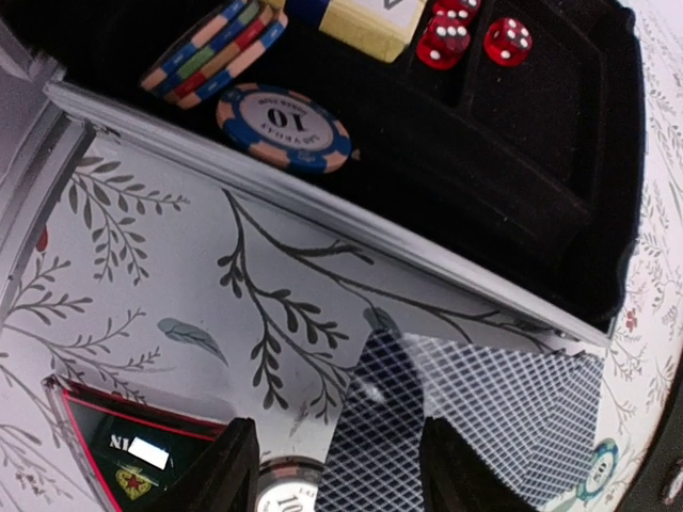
[request] How much farther away does the open case at pixel 512,192 sit than the spot at pixel 512,298? Roughly is fine.
[reply] approximately 24 millimetres
[request] Where along the depth axis is the pale chip at pixel 286,490, counting from the camera? Roughly is fine.
[reply] approximately 108 millimetres
[request] camera distance: the spot at pixel 328,369 less than the spot at pixel 553,49? (yes/no)
[reply] yes
[request] the depth at the playing cards at pixel 491,417? Roughly is fine.
[reply] approximately 102 millimetres
[request] Tell me if the spot at pixel 168,292 is farther away than the spot at pixel 602,112. (yes/no)
[reply] no
[request] Let me know the depth of the spot at pixel 388,362. Roughly is fine.
[reply] approximately 96 millimetres
[request] Guess how far the spot at pixel 461,129 is from the lens. Roughly is fine.
[reply] approximately 112 millimetres
